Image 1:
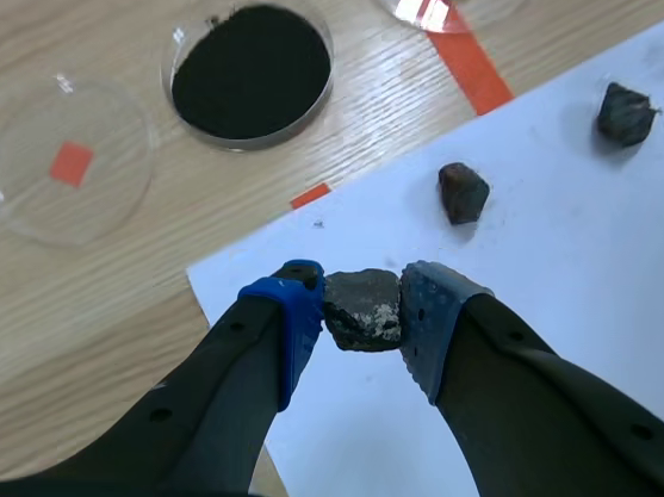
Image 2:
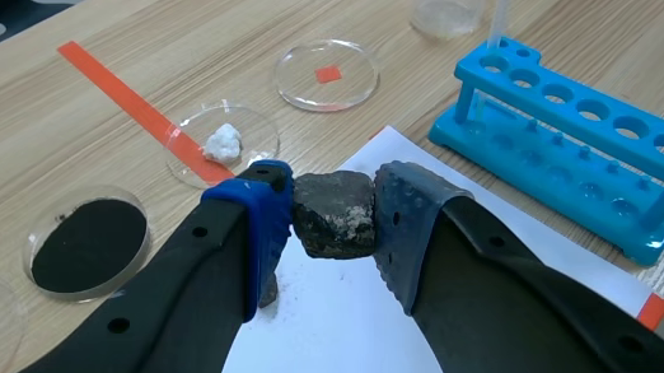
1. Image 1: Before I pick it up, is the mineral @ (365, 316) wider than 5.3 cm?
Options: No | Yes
No
